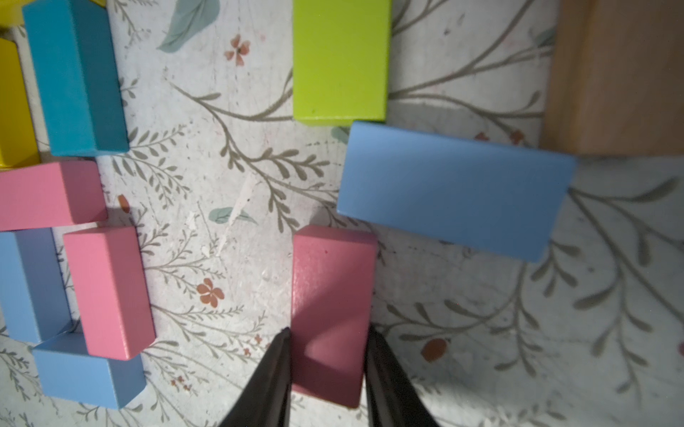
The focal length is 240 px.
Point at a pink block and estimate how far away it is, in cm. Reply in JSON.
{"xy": [333, 257], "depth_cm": 8.0}
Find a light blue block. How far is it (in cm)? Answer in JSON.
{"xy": [79, 377], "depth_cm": 12.8}
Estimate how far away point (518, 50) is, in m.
0.073
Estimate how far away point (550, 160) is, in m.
0.063
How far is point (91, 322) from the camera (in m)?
0.119
